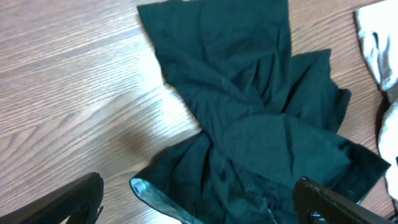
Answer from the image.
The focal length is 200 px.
- Which way must you shift to be aligned with the black shorts at (248,124): left or right?
a) left
b) right
- b
- What is the depth gap between the gripper fingertips and the black shorts at (248,124), along the approach direction only?
a) 230 mm
b) 443 mm
c) 120 mm
- a
